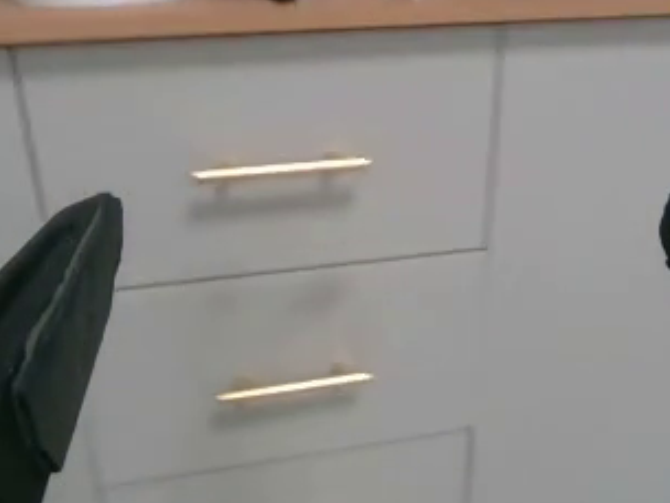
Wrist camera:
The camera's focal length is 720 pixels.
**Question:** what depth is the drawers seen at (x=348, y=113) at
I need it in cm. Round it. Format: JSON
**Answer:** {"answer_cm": 62}

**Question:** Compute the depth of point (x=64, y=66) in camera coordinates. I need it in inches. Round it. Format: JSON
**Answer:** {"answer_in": 22}

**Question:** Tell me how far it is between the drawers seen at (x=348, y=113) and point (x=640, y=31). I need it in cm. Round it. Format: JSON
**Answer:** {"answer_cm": 29}

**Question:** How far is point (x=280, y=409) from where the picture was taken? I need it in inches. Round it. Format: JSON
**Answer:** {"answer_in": 30}

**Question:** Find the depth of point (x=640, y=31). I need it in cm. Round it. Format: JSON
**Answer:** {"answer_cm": 65}

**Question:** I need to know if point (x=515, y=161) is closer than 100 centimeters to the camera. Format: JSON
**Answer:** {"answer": true}

